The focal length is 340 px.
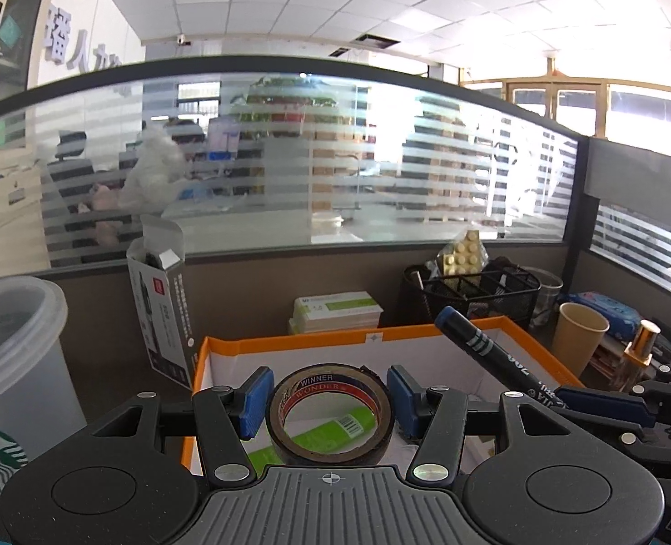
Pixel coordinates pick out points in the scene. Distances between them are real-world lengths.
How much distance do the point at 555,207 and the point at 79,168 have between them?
2.340 ft

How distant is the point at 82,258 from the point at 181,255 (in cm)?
14.6

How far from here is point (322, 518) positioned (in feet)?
0.148

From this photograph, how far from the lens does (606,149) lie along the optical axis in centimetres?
44.9

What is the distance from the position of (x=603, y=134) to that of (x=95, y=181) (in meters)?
4.401

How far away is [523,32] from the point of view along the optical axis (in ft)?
8.688

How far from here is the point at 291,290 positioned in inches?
15.84

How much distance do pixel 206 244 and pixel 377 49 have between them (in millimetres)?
5148

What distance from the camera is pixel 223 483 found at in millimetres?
53

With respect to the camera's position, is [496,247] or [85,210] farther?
[496,247]

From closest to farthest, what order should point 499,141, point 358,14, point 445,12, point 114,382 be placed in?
point 114,382
point 499,141
point 445,12
point 358,14

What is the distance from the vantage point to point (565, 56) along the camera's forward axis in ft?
9.346

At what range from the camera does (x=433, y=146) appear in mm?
399

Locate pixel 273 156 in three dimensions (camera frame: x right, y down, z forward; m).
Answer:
(-0.066, -0.125, 0.345)

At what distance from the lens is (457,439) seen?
0.069 m

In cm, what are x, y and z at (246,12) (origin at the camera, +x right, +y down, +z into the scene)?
(-99.1, -298.6, 292.7)

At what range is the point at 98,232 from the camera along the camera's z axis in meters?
0.306

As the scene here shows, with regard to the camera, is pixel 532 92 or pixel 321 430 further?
pixel 532 92

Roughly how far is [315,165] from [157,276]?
8.02 inches

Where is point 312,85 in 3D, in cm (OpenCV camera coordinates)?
(-2.4, -20.4, 32.7)

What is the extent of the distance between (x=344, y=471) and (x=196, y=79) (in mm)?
359

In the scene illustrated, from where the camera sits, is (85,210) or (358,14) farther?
(358,14)

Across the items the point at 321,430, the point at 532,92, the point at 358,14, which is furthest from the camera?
the point at 532,92
